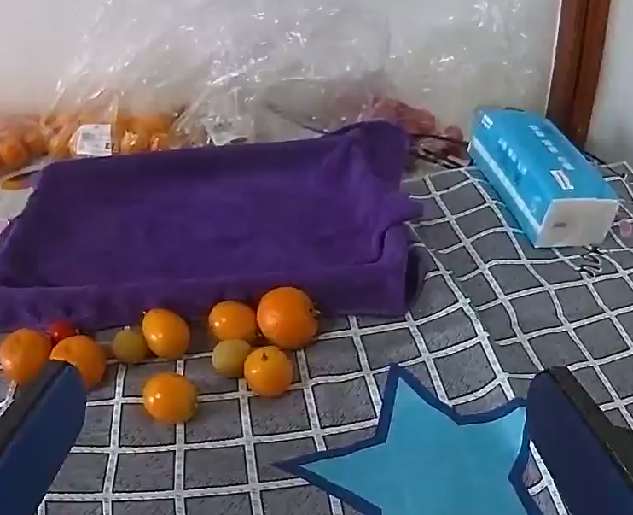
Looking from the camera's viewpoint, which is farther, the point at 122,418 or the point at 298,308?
the point at 298,308

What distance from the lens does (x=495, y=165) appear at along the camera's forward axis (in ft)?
1.621

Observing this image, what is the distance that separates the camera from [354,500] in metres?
0.273

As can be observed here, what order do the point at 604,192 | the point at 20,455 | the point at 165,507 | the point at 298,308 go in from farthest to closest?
the point at 604,192, the point at 298,308, the point at 165,507, the point at 20,455

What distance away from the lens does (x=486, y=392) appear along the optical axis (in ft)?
1.071

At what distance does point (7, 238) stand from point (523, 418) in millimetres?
430

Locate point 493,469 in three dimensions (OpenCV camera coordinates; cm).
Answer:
(10.6, 12.8, 28.5)

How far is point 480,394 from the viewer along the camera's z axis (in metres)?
0.328

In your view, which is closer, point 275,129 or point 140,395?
point 140,395

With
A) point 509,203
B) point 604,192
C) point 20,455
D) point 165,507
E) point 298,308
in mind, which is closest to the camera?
point 20,455

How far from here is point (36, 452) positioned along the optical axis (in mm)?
85

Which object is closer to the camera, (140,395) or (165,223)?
(140,395)

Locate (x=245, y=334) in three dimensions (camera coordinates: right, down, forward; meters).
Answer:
(-0.049, 0.053, 0.360)

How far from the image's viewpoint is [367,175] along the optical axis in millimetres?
476

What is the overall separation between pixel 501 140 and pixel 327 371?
283 mm

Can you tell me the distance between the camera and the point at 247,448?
30.5 cm

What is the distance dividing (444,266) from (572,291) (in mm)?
110

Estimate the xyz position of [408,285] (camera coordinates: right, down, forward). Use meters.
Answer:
(0.070, 0.022, 0.400)

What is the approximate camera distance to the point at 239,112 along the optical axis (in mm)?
549

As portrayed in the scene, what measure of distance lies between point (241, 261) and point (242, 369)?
0.119 m

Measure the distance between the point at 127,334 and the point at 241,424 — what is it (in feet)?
0.347

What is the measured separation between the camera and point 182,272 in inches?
16.75

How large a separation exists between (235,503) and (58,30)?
598mm
